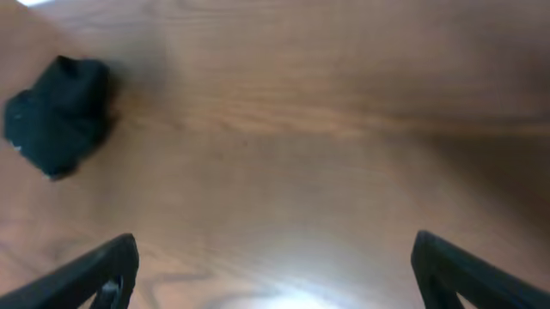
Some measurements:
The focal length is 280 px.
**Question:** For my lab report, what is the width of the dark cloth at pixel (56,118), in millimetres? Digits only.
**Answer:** 189

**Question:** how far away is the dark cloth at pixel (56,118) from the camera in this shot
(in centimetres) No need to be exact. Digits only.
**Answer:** 43

